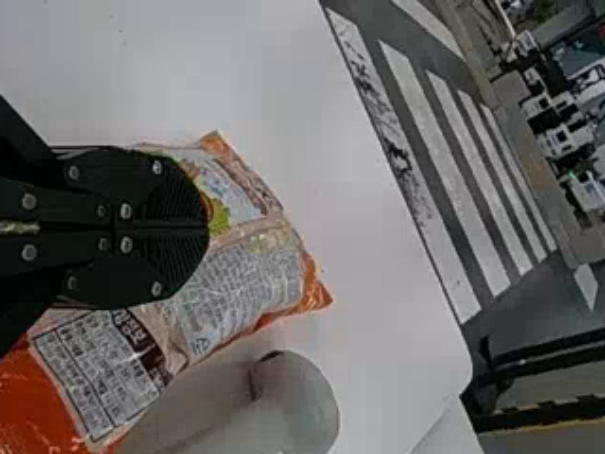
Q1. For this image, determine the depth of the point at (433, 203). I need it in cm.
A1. I'd estimate 276.4cm.

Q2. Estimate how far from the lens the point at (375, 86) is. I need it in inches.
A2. Somewhere near 112.7in.

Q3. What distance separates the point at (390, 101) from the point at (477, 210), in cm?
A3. Estimated: 124.8cm.

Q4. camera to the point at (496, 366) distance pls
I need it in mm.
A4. Roughly 2404mm.

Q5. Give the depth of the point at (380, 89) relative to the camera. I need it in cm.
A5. It's 291.1cm away.

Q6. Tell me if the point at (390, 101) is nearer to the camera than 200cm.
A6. No.

